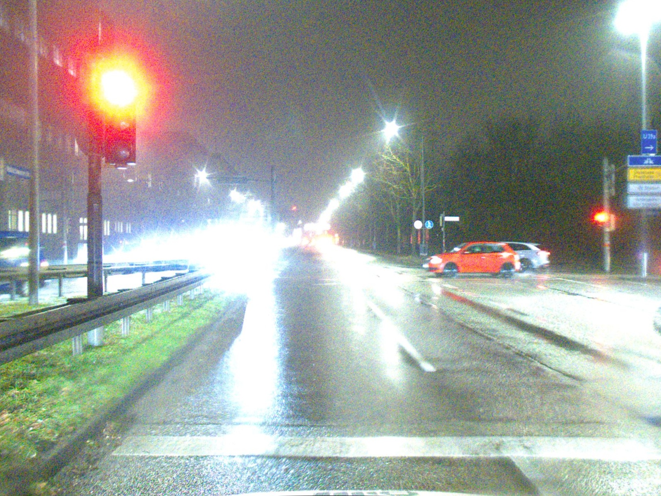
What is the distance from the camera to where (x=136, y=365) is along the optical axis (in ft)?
23.7

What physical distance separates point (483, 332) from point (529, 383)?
4.24m

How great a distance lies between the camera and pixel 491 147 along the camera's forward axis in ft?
228

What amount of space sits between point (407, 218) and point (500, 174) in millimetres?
21648

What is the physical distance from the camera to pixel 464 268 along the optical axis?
27.7 m

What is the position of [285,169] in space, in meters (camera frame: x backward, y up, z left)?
(-42.00, 4.69, 2.82)

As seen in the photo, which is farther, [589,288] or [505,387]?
[589,288]

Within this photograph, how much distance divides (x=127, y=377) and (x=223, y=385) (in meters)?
1.13

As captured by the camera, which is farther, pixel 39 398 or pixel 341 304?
pixel 341 304

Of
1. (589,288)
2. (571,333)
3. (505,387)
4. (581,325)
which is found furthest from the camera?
(589,288)

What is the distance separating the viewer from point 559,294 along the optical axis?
63.6 ft

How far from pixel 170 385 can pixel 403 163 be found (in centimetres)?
5218

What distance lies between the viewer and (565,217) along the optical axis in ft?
182

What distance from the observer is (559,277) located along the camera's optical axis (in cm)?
2677

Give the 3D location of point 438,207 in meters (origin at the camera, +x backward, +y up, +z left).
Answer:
(-52.83, 3.08, -8.57)

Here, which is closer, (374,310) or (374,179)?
(374,310)

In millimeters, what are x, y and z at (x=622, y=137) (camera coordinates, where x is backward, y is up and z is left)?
(-26223, 4150, -11492)

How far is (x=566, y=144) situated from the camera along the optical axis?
54804mm

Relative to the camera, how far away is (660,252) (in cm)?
4639

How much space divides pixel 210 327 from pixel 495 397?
5434mm

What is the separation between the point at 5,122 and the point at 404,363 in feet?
187

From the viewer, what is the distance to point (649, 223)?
166 feet

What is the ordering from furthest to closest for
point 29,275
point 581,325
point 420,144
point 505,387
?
point 420,144
point 29,275
point 581,325
point 505,387
